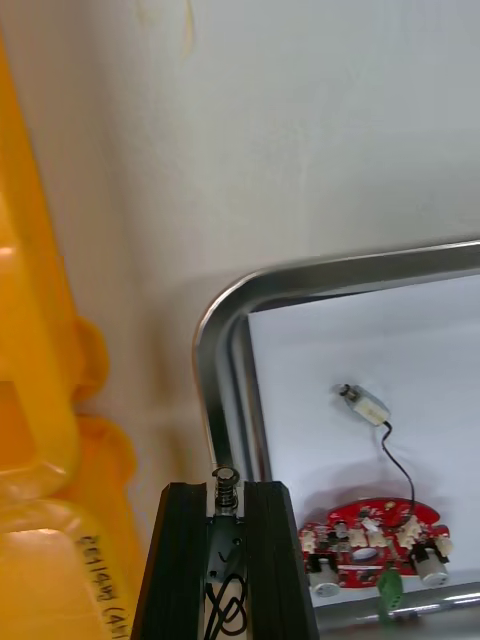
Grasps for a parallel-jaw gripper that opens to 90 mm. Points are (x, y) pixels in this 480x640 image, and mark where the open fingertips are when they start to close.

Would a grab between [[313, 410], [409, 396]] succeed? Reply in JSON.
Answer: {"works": true}

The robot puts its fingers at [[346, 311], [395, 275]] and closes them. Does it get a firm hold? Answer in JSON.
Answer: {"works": false, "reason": "misses"}

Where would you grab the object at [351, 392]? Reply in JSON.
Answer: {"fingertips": [[340, 421], [381, 374]]}

